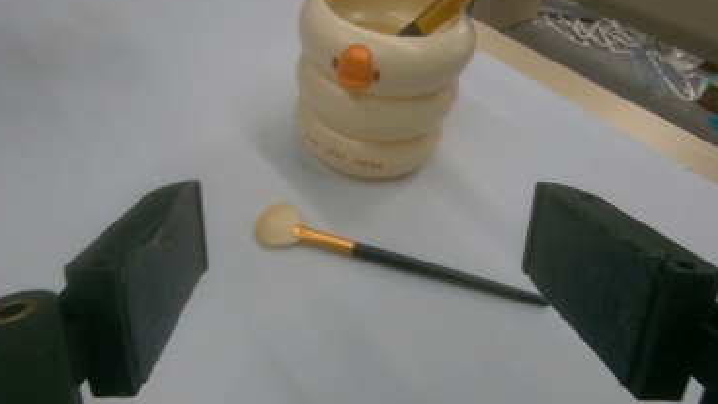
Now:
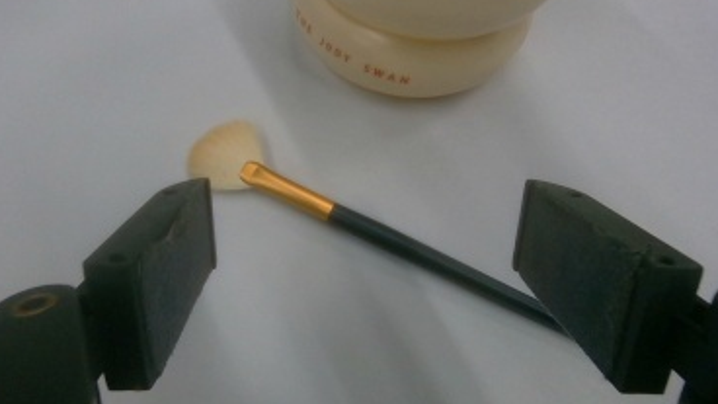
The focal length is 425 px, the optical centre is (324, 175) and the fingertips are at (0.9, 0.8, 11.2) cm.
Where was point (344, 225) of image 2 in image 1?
[366, 255]
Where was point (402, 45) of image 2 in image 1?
[373, 146]
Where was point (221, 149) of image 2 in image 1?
[276, 220]
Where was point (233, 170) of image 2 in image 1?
[286, 232]
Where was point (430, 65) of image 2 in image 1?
[393, 155]
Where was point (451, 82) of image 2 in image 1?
[406, 164]
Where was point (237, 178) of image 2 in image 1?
[289, 236]
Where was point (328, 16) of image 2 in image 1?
[327, 133]
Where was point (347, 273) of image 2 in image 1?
[371, 283]
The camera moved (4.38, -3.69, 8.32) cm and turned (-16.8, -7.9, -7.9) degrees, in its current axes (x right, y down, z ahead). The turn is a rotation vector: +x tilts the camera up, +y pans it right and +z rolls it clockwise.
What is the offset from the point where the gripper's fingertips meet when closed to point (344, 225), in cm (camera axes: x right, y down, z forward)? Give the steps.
Same point in image 1: (366, 255)
Lens distortion: small
With the camera's turn undone = (366, 255) rotated by (16.8, 7.9, 7.9) degrees = (423, 139)
Parallax in y = 139 - 225 = -86 px
Pixels from centre = 139 - 175 = -36 px
Depth = (focal length * move down - pixels from centre * move ahead) / parallax = (425 * (-3.69) - (-36) * 8.32) / (-86) = (-1568.25 - (-299.52)) / (-86) = -1268.73 / (-86) = 14.8 cm
Right of the camera = (x - centre x) * depth / focal length = (344 - 324) * 14.8 / 425 = 0.7 cm
Down from the camera = (y - centre y) * depth / focal length = (225 - 175) * 14.8 / 425 = 1.7 cm
From the fingertips = (right, down, depth) - fingertips = (0.7, 1.7, 14.8) - (0.9, 0.8, 11.2) = (-0.2, 0.9, 3.6) cm
Between the fingers? no
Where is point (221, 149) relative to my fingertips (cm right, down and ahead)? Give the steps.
Same point in image 1: (276, 220)
Lens distortion: small
With the camera's turn undone = (276, 220) rotated by (16.8, 7.9, 7.9) degrees = (338, 92)
Parallax in x = 338 - 221 = 117 px
Pixels from centre = 338 - 324 = 14 px
Depth = (focal length * move right - pixels from centre * move ahead) / parallax = (425 * 4.38 - 14 * 8.32) / 117 = (1861.5 - 116.48) / 117 = 1745.02 / 117 = 14.9 cm
Right of the camera = (x - centre x) * depth / focal length = (221 - 324) * 14.9 / 425 = -3.6 cm
Down from the camera = (y - centre y) * depth / focal length = (149 - 175) * 14.9 / 425 = -0.9 cm
From the fingertips = (right, down, depth) - fingertips = (-3.6, -0.9, 14.9) - (0.9, 0.8, 11.2) = (-4.5, -1.7, 3.7) cm
Between the fingers? no
